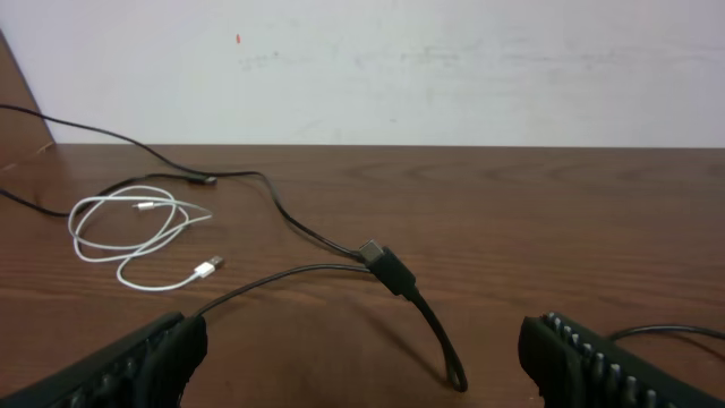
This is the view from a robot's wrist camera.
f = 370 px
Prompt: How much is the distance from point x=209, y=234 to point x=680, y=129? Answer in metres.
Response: 0.724 metres

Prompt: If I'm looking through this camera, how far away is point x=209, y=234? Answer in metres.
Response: 0.410 metres

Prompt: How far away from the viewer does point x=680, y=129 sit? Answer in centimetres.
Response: 58.9 centimetres

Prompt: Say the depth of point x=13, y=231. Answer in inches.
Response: 16.3 inches

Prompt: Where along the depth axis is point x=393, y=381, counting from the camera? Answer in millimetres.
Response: 259 millimetres

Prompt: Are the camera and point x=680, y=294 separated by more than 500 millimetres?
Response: no

